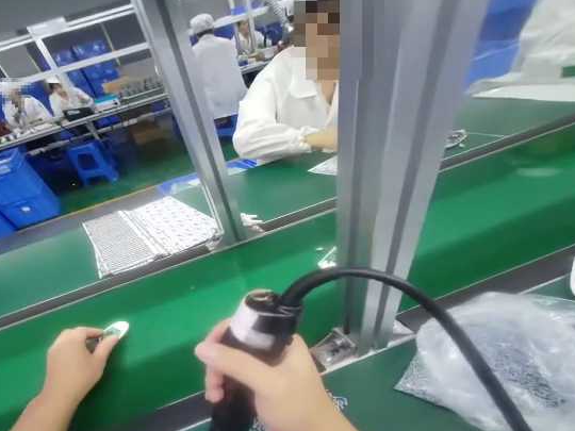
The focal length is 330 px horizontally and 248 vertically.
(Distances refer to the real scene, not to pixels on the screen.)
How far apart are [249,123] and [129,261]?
586 mm

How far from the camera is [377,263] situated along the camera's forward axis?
0.264 meters

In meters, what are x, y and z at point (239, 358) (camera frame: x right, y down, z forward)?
(-0.026, 0.114, 0.183)

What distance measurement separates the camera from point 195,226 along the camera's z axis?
28.27 inches

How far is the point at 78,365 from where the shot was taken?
0.308 m

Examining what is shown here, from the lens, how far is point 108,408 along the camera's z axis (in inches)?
12.86

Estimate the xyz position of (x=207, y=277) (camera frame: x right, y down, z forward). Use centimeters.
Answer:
(-13.8, 14.2, 56.4)

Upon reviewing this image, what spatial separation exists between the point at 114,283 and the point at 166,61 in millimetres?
451

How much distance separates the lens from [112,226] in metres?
0.766

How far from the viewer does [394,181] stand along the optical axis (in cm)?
22.4

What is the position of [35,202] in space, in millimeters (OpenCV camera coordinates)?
(-2375, -233, 2797)

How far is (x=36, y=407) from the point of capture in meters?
0.242

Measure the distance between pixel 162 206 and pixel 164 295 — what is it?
0.412m

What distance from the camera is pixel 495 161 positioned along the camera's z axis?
1.960 metres

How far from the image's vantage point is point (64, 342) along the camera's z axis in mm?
334
